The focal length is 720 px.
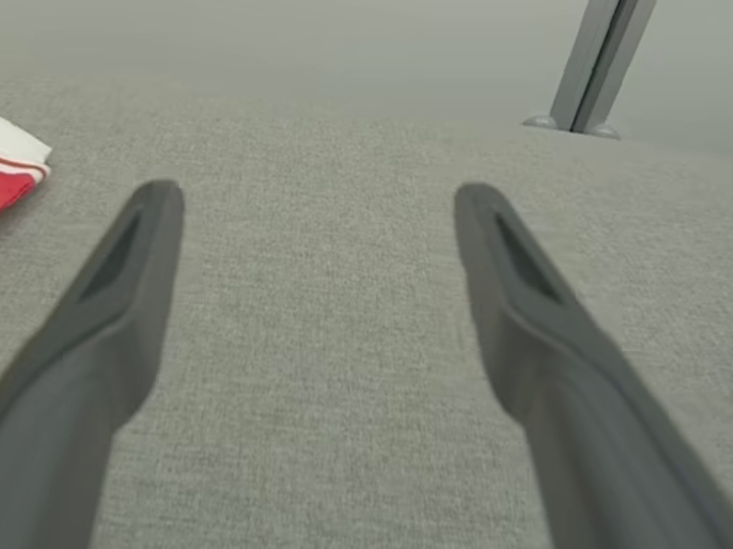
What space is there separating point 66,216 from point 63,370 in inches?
9.71

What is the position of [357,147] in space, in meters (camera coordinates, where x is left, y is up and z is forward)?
(0.005, 0.070, 0.391)

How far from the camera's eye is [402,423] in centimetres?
24.8

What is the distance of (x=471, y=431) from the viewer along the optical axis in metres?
0.250

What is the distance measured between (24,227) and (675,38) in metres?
0.657

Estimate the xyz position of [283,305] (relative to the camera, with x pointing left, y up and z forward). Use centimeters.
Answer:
(3.2, -1.1, 27.9)

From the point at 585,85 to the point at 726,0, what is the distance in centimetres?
15.6

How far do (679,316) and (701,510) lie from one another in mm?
271

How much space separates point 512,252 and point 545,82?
69.7cm

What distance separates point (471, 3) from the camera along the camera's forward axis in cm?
68.2

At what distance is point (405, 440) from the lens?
24.3 cm

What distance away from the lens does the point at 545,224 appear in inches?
13.97

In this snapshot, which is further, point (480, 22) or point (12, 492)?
point (480, 22)

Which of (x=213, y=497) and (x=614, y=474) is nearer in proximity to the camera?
(x=614, y=474)

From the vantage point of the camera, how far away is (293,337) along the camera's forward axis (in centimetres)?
26.7

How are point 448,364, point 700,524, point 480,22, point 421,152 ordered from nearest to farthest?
point 700,524 < point 448,364 < point 421,152 < point 480,22

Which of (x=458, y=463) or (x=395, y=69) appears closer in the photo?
(x=458, y=463)

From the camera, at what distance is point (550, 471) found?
0.254 feet

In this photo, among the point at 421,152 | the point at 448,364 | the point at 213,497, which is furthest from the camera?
the point at 421,152

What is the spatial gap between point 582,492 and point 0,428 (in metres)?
0.054

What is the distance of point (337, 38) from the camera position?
70.7 centimetres

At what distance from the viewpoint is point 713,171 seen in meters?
0.446

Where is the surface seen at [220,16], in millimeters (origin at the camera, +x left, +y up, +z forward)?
(149, 261, 692)
